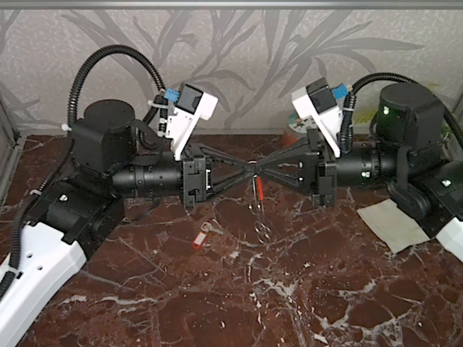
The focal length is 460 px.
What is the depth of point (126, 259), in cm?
99.9
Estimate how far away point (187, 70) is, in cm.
114.0
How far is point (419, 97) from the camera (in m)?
0.52
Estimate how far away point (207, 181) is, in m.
0.58
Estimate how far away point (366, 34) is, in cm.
106.9
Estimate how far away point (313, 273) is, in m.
0.98
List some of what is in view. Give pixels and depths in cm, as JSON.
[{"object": "key with red tag", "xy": [206, 228], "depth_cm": 105.0}]
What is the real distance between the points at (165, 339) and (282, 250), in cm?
31.4
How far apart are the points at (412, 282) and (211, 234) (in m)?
0.44
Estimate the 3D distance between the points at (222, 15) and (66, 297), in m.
0.69
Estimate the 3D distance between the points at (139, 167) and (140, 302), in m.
0.46
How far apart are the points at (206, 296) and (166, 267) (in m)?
0.11
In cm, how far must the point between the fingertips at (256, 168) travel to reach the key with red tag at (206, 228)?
46.2
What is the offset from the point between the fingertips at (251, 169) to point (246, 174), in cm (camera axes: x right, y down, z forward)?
-0.7, 0.7, -0.9
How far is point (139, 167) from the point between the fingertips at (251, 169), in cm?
14.9
